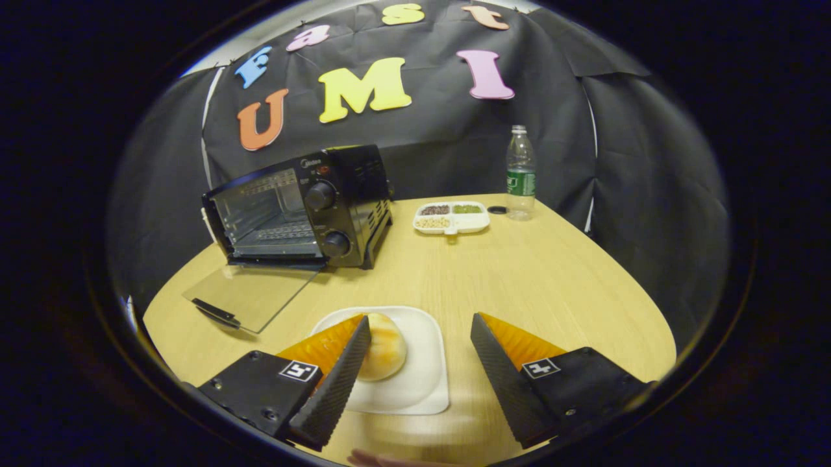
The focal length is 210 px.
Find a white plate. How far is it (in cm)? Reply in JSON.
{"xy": [465, 222], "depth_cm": 39.8}
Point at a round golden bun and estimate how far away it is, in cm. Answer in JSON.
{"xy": [385, 357], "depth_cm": 13.3}
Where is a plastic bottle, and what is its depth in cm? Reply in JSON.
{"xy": [520, 157], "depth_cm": 33.6}
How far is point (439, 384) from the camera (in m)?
0.128
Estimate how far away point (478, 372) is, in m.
0.139
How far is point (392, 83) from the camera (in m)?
0.537
